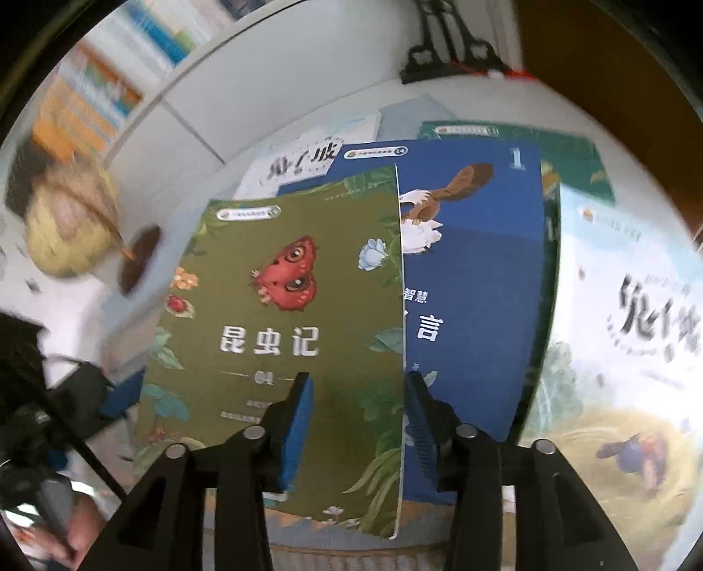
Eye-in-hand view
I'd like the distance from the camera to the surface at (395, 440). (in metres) 0.106 m
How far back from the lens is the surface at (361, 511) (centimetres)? 9.8 cm
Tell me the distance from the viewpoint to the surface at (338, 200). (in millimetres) 168 mm
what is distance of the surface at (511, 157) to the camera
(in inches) 5.8 in
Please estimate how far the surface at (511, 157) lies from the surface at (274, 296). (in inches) 7.3 in
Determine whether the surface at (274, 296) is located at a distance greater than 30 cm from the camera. Nope
